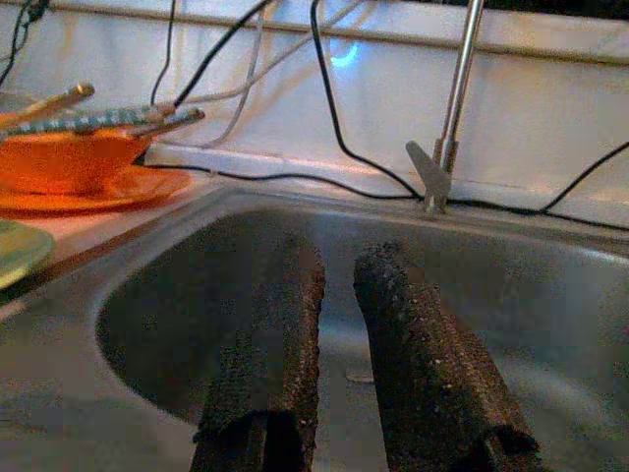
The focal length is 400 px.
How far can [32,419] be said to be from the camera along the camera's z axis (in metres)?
0.112

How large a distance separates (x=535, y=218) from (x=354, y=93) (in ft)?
0.912

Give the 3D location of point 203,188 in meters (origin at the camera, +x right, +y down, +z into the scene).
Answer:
(-0.128, -0.048, 0.462)

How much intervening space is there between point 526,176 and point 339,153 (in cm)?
24.6

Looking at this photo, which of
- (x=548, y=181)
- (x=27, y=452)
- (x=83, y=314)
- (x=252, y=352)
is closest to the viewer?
(x=252, y=352)

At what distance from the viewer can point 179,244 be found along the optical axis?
314mm

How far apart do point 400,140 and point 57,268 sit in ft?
1.360

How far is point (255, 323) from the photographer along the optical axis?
0.222ft

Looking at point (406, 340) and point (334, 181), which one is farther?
point (334, 181)

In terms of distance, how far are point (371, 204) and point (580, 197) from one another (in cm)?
27.9

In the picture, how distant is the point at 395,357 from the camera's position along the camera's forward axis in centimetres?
7.0

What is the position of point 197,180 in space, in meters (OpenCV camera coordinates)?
(-0.144, -0.061, 0.489)

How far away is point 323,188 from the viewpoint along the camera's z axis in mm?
522

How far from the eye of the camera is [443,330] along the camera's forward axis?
0.067 m

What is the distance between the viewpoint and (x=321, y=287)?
0.087 meters

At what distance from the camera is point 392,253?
9.4 centimetres

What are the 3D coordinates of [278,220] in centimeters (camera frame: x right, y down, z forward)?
(-3.9, -1.0, 44.8)

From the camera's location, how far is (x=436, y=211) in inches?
18.78

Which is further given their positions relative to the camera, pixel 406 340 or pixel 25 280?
pixel 25 280

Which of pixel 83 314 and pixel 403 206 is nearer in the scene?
pixel 83 314

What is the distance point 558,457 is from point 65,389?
434mm

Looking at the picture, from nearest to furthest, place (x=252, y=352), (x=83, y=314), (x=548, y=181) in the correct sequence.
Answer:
(x=252, y=352) < (x=83, y=314) < (x=548, y=181)

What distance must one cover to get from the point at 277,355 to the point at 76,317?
0.504ft
